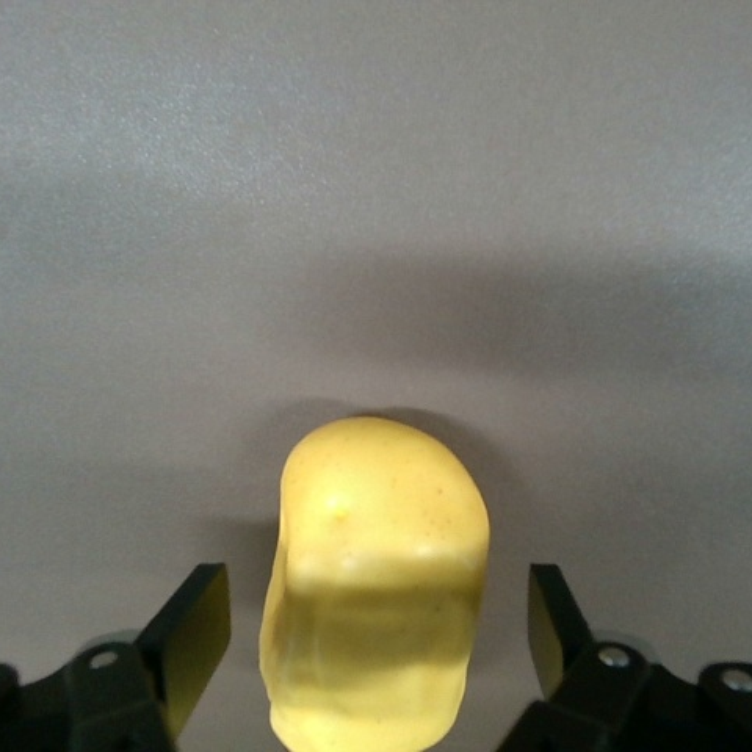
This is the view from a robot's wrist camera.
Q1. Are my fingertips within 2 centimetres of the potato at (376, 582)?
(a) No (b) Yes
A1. a

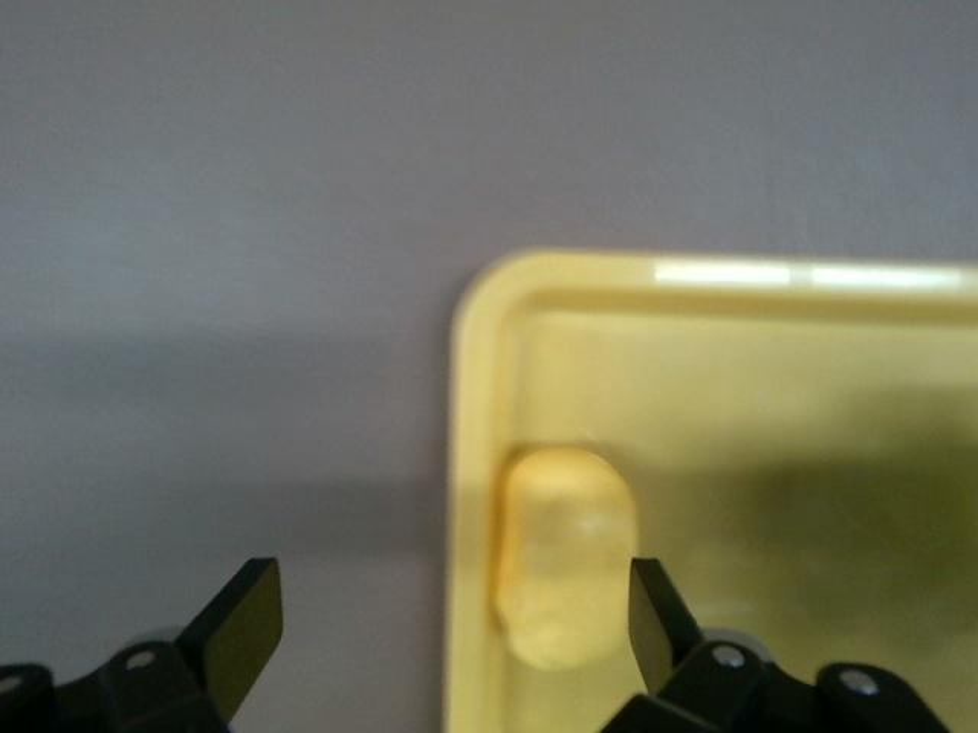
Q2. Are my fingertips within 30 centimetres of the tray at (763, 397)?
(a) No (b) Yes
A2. b

